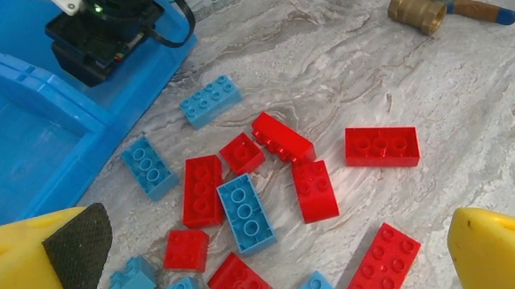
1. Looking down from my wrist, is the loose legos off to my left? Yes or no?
no
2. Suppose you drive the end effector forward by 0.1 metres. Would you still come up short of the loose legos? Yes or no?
yes
